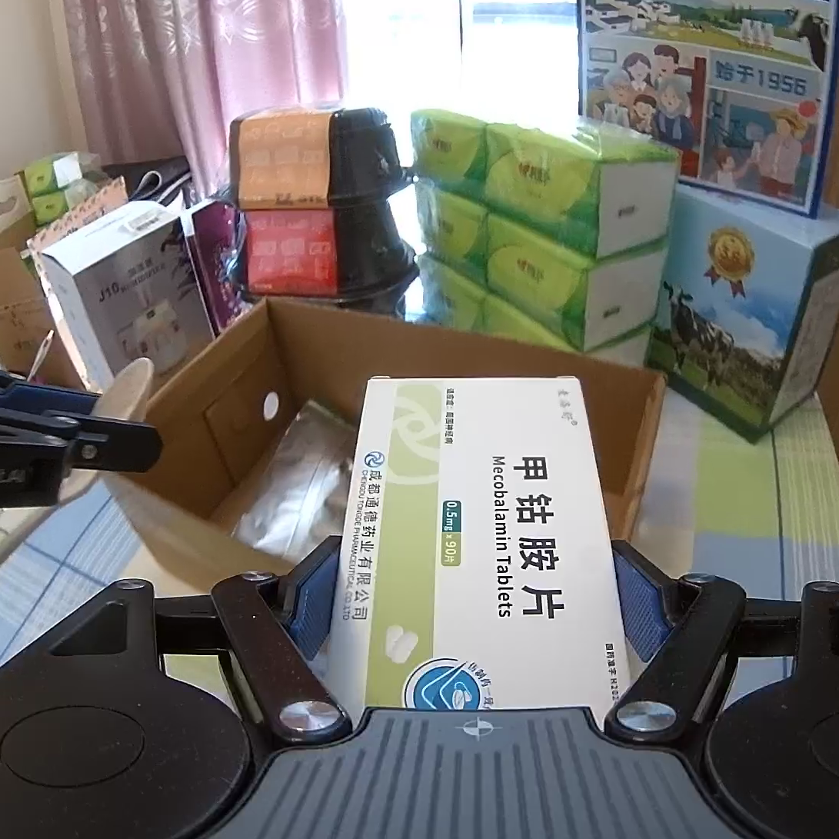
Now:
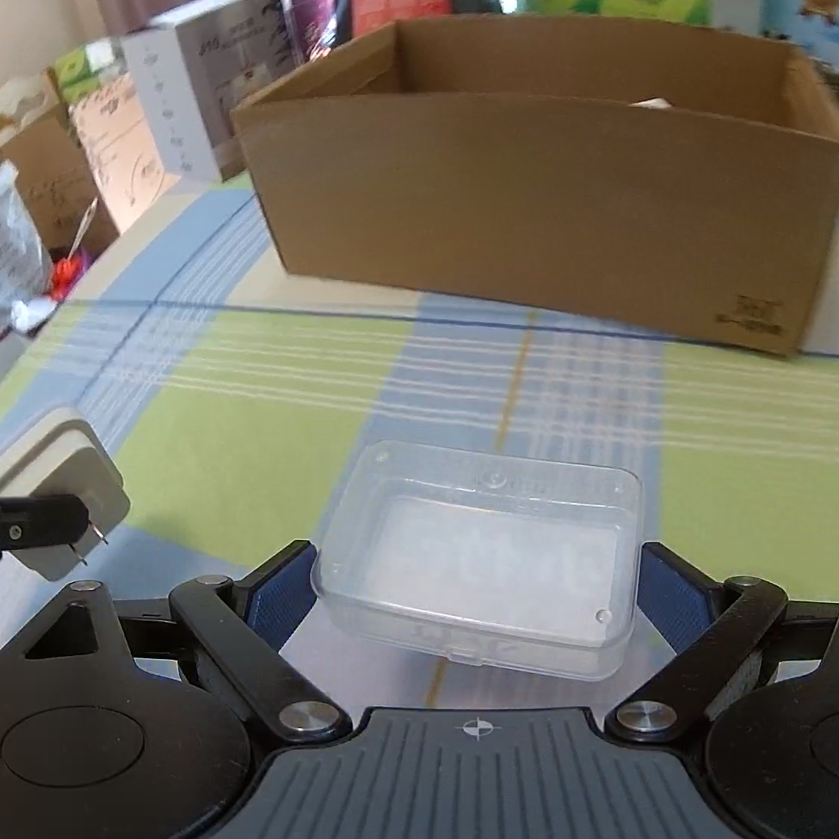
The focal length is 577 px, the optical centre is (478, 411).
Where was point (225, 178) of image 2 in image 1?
hidden
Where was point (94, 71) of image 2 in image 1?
[61, 186]
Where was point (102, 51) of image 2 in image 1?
[69, 167]
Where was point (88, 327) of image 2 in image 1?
[15, 570]
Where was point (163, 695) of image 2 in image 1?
on the gripper
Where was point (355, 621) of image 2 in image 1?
out of view
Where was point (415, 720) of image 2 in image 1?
on the gripper
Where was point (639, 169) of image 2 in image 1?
hidden
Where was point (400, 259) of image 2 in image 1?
hidden
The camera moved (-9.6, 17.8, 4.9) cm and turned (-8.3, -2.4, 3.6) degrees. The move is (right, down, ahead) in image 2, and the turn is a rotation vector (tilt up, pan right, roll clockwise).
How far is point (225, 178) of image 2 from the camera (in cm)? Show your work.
Match in image 1: hidden, so can't triangulate
Estimated depth ≈ 50.3 cm
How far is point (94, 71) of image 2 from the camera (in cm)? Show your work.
Match in image 1: (61, 186)
Lens distortion: too large to triangulate
Estimated depth ≈ 95.5 cm
